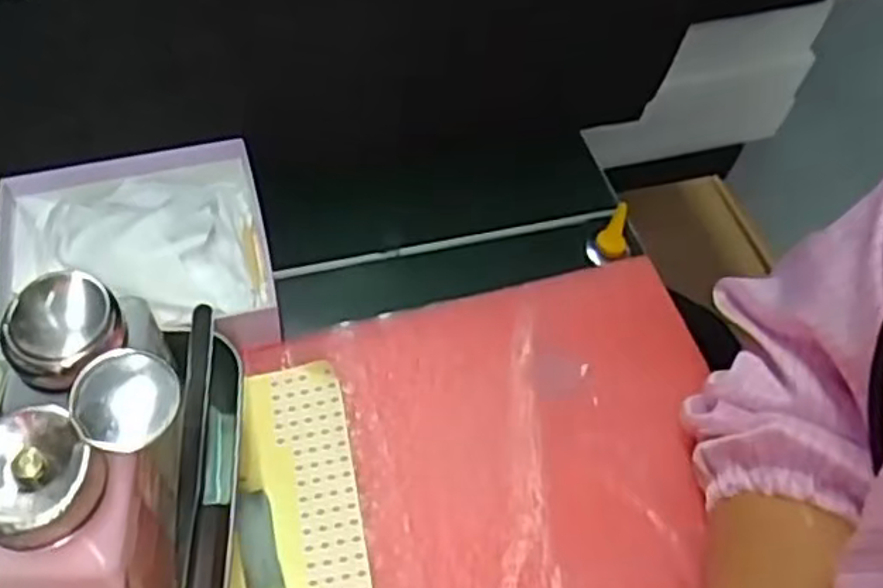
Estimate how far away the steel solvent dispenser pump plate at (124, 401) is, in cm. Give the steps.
Edge pixels: (68, 400), (181, 400)
Actual size ~ 3.5 cm
Apparent size = 181 - 68 = 113 px
Focal length ~ 830 px
Depth = focal length * actual size / apparent size = 830 * 3.5 / 113 = 25.7 cm
